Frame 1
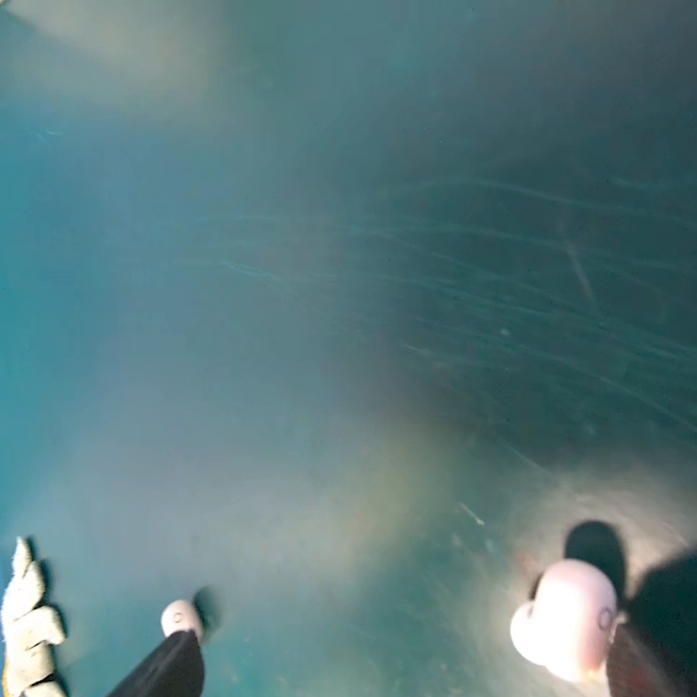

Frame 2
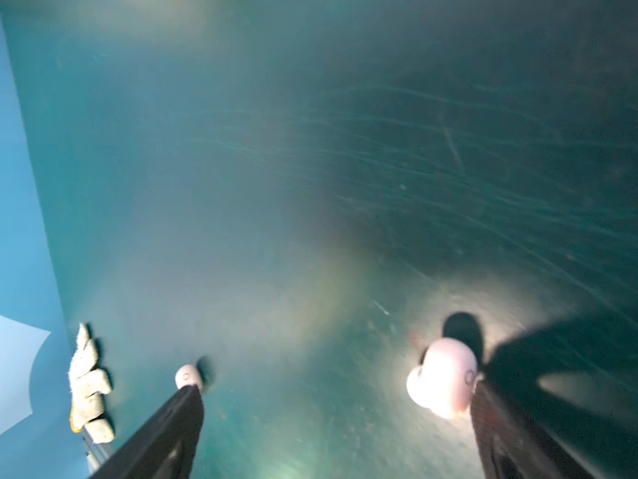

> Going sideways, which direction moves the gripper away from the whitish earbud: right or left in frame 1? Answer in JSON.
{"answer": "left"}
